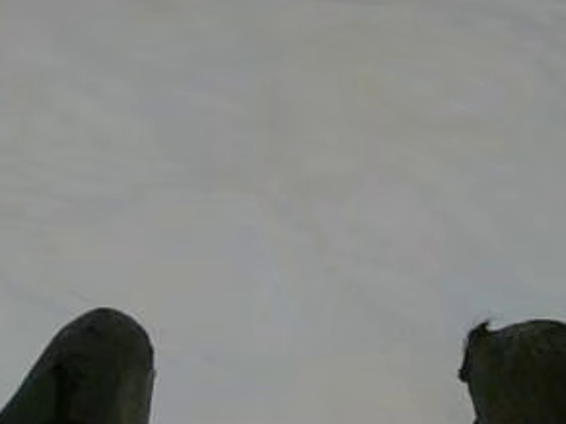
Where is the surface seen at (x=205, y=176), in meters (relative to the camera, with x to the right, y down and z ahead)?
(-0.035, -0.015, 0.352)

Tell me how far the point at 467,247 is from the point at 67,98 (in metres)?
0.215

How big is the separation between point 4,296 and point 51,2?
0.807ft

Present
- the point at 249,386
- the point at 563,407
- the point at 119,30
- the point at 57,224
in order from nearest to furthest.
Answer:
1. the point at 563,407
2. the point at 249,386
3. the point at 57,224
4. the point at 119,30

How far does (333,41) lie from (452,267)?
0.600 feet

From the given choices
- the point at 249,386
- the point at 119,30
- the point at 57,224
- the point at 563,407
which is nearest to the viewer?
the point at 563,407

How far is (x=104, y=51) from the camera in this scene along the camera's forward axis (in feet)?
1.431

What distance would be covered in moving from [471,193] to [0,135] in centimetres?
22.2

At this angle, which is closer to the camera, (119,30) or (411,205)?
(411,205)

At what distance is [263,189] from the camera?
345mm

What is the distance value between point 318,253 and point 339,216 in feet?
0.079

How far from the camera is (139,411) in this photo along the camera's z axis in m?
0.090

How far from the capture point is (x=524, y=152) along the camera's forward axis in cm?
36.7

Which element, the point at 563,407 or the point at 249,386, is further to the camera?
the point at 249,386

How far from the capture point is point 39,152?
0.365 metres

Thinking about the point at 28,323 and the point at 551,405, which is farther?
the point at 28,323

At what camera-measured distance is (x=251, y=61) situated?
16.87 inches

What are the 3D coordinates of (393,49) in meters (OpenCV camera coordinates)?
(0.060, -0.088, 0.439)

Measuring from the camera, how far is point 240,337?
0.918 feet

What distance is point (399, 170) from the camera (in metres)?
0.356

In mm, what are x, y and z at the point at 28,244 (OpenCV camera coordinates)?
(-105, 13, 317)

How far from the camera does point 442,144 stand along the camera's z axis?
1.216 feet

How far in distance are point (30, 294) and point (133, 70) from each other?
16.5 cm
